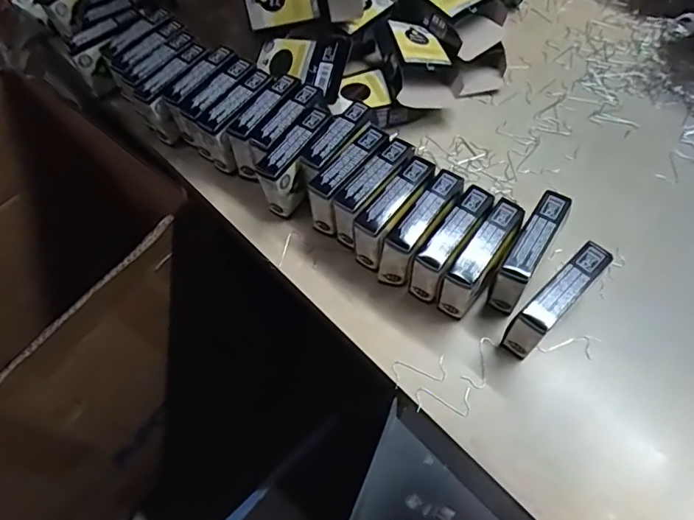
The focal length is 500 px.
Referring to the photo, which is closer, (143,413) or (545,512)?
(545,512)

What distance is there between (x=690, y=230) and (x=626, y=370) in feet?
0.439

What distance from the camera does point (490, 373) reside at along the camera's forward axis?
33.8 cm

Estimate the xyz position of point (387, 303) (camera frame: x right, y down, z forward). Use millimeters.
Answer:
(30, 32, 366)

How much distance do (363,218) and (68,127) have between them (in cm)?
59.3

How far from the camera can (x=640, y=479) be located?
0.996 ft

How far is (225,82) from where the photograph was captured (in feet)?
1.308

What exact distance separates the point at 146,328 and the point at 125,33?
0.283 m

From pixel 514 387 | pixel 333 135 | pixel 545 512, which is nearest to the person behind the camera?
pixel 545 512

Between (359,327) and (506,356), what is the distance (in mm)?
104

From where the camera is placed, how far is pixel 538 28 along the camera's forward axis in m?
0.498

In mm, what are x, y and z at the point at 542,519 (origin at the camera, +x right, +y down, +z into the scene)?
(116, 154, 294)

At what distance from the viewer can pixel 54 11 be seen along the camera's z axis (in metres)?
0.462

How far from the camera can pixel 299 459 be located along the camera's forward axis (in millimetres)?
559

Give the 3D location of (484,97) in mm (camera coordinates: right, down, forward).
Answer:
(125, -148, 453)

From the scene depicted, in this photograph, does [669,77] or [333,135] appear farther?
[669,77]

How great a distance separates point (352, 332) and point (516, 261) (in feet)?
0.397

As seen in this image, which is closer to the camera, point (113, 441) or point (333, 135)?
point (333, 135)

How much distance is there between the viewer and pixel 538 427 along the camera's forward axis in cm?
32.2

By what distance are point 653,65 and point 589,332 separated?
11.25 inches

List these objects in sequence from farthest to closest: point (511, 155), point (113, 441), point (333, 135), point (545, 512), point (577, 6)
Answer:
point (113, 441)
point (577, 6)
point (511, 155)
point (333, 135)
point (545, 512)

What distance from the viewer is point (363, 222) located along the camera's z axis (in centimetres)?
33.5

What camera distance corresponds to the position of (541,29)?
0.496m
